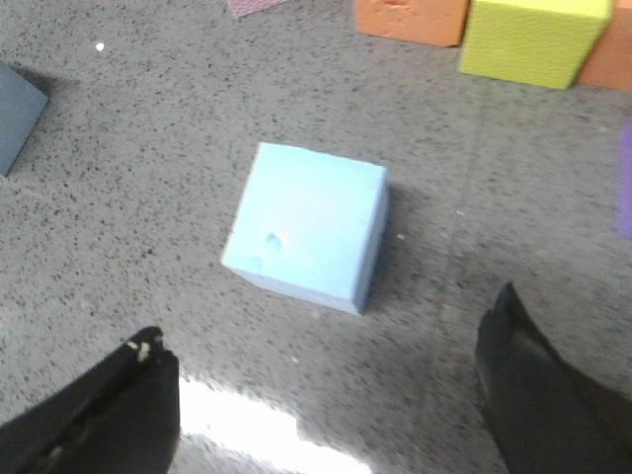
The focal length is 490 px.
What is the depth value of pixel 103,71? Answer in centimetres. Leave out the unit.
32.6

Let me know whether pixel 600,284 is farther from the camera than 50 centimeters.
Nope

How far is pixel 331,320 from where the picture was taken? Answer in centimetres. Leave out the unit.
25.6

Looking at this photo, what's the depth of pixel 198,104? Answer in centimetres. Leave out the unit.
30.7

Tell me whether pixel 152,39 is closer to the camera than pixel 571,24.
Nope

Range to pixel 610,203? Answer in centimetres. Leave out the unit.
25.2

